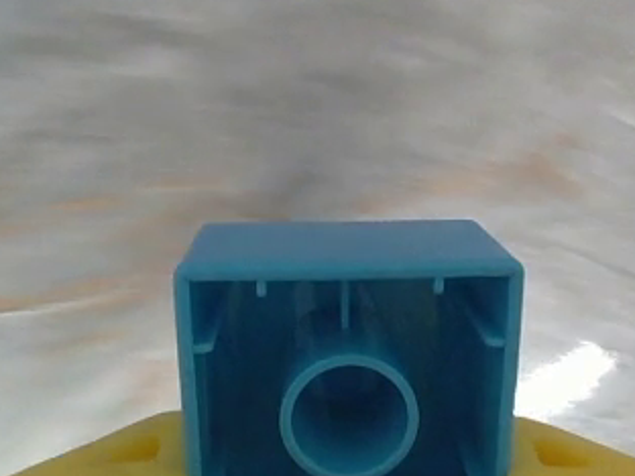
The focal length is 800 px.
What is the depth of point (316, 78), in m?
0.17
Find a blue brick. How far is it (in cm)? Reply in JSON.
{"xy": [349, 348], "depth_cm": 7.3}
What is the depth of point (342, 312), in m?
0.08
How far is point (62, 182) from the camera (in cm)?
17.1
